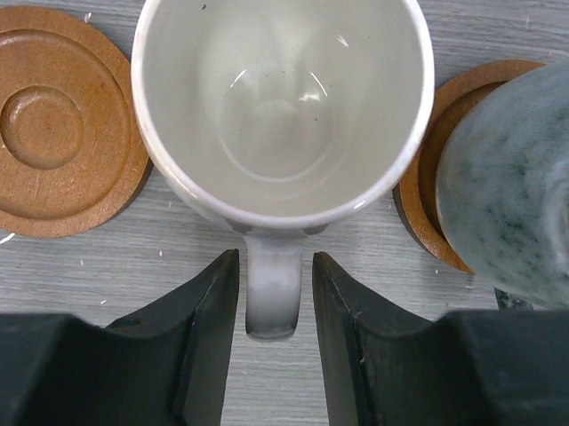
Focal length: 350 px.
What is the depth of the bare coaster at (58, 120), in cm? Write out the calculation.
Real span ≈ 10.2 cm
Opposite edges: (75, 19), (75, 233)
Span in pixels = 233 − 19 = 214 px
Depth = focal length × real span ÷ span in pixels = 350 × 10.2 ÷ 214 = 16.7 cm
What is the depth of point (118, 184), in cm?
17.3
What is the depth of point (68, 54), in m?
0.165
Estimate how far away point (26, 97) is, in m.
0.169
